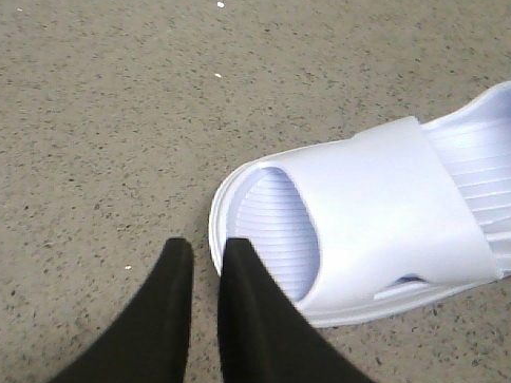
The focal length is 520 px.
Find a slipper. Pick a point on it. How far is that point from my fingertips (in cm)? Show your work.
Where the fingertips would meet: at (207, 275), depth ≈ 11.6 cm
Slipper: at (379, 223), depth ≈ 24.8 cm
Forward = object depth - fingertip depth = 24.8 - 11.6 = 13.2 cm
Right of the fingertips ≈ 8.1 cm
Down from the fingertips ≈ 1.2 cm
Distance = sqrt(forward^2 + right^2 + down^2) = sqrt(13.2^2 + 8.1^2 + 1.2^2) = 15.5 cm
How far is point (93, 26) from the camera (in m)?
0.395
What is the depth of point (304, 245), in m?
0.254
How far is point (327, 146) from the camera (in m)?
0.287
